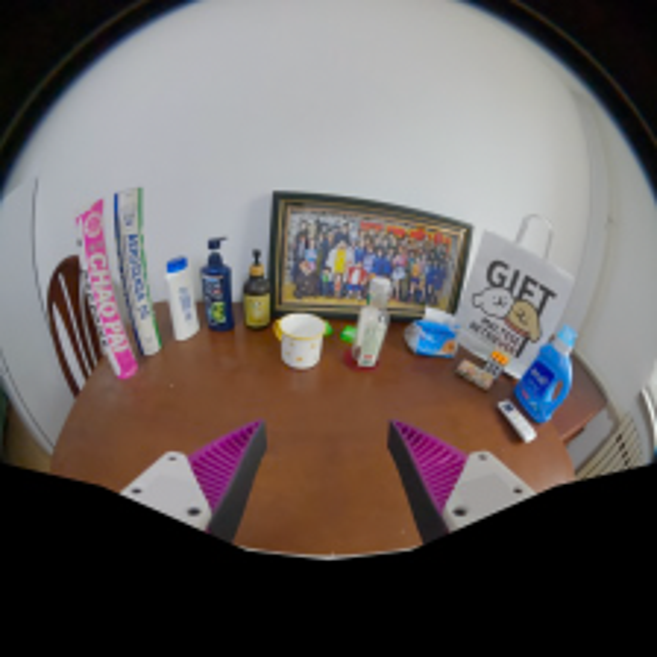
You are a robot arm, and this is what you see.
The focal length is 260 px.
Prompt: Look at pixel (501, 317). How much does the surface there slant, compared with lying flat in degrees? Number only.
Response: 87

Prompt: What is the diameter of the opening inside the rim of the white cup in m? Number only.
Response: 0.087

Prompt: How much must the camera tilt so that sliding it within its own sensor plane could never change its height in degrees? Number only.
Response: 57

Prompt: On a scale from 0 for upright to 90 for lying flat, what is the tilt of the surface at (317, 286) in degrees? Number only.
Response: 9

